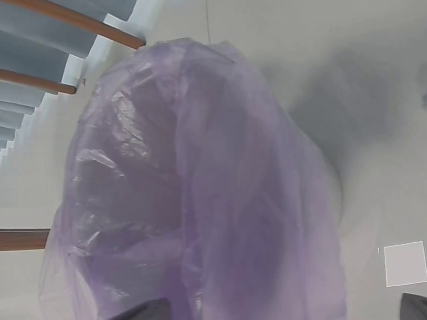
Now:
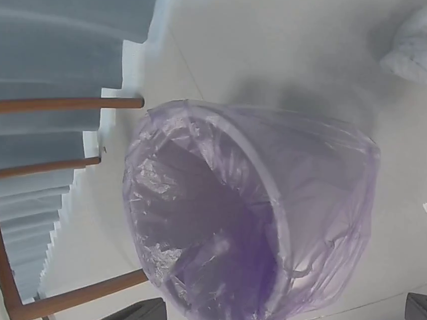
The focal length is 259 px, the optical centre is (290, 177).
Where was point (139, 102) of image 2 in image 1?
[140, 43]
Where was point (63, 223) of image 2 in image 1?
[16, 145]
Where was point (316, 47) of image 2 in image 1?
[361, 57]
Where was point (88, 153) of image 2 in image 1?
[66, 80]
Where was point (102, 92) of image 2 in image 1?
[106, 17]
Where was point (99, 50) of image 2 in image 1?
out of view
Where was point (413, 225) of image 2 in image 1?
[398, 285]
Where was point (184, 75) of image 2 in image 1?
[201, 32]
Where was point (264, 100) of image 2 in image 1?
[281, 92]
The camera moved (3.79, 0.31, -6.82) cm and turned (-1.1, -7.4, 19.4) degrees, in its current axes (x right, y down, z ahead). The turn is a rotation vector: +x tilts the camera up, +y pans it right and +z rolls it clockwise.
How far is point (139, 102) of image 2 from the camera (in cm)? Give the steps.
Same point in image 1: (140, 43)
Lens distortion: too large to triangulate
Estimated depth ≈ 61.1 cm
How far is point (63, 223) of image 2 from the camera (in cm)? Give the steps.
Same point in image 1: (16, 145)
Lens distortion: too large to triangulate
Estimated depth ≈ 109.5 cm
